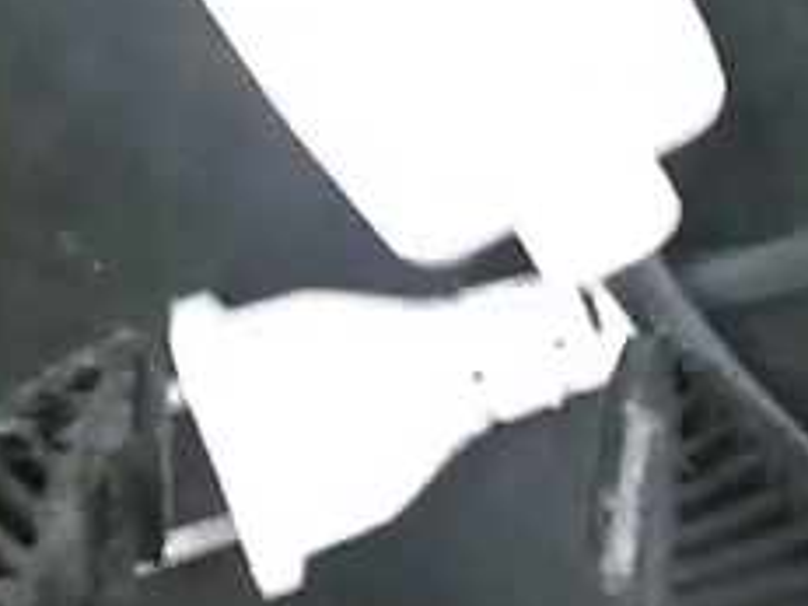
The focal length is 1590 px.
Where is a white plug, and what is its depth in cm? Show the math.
Location: (334, 397)
Edge pixels: (210, 456), (606, 299)
Apparent size = √((606 - 210)² + (456 - 299)²) = 426 px
Physical size ≈ 3.6 cm
Depth = focal length · physical size / apparent size = 1590 · 3.6 / 426 = 13.4 cm
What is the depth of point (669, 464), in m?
0.112
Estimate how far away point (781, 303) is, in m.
0.136
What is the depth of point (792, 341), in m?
0.137
